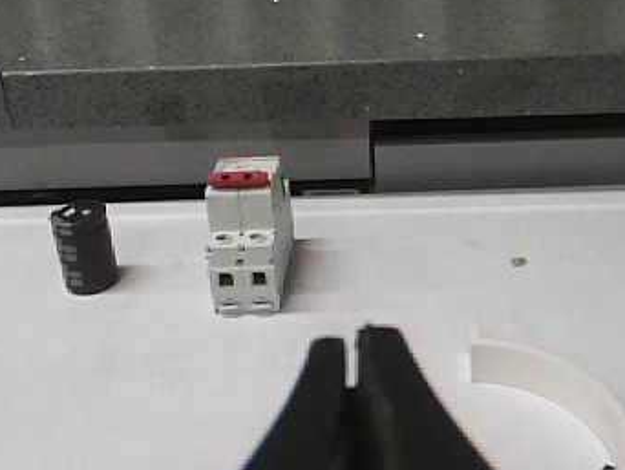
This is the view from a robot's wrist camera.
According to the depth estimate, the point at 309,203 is 594 millimetres from the camera.
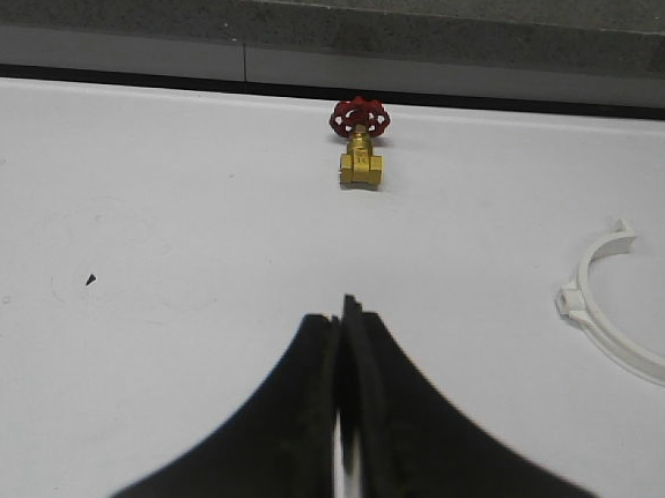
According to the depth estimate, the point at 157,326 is 372 millimetres from the camera.
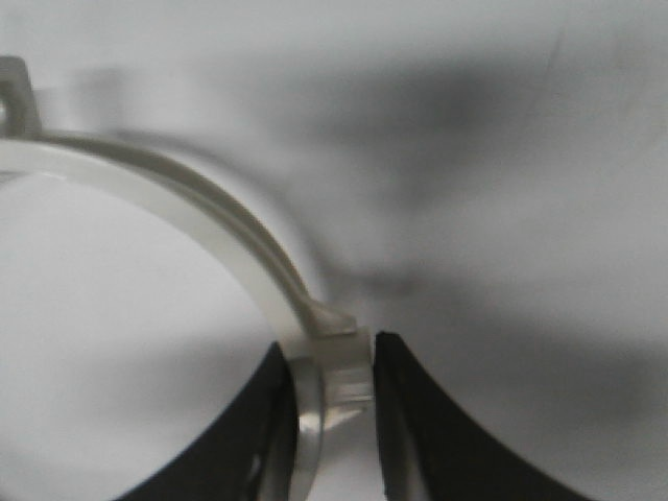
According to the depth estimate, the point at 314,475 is 65 millimetres from the camera.
